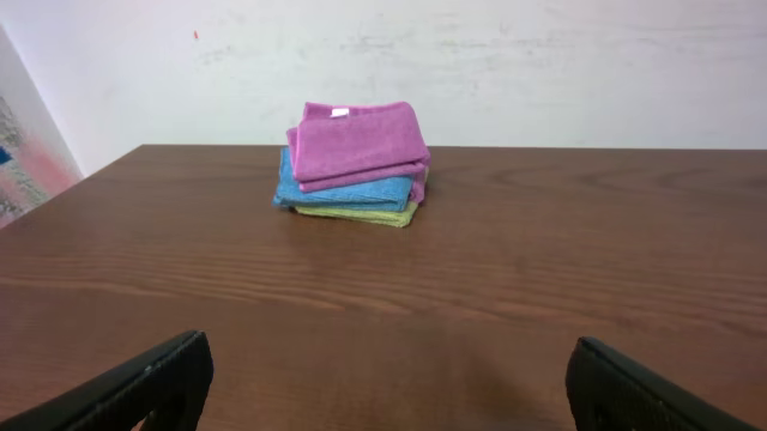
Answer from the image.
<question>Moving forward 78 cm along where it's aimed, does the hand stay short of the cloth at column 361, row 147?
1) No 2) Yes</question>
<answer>1</answer>
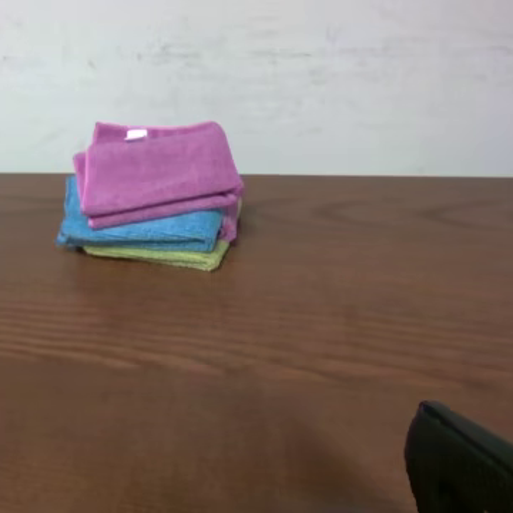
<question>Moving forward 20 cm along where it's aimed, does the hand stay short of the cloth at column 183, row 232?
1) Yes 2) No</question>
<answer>1</answer>
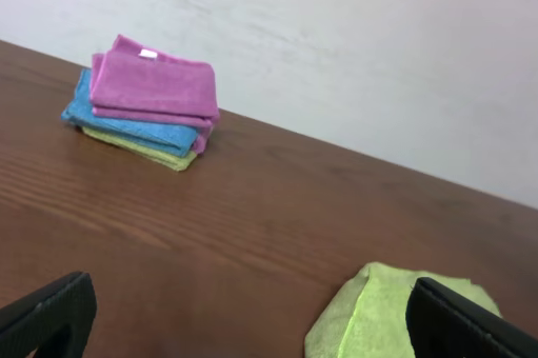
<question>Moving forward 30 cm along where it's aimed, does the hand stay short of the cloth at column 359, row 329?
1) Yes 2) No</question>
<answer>2</answer>
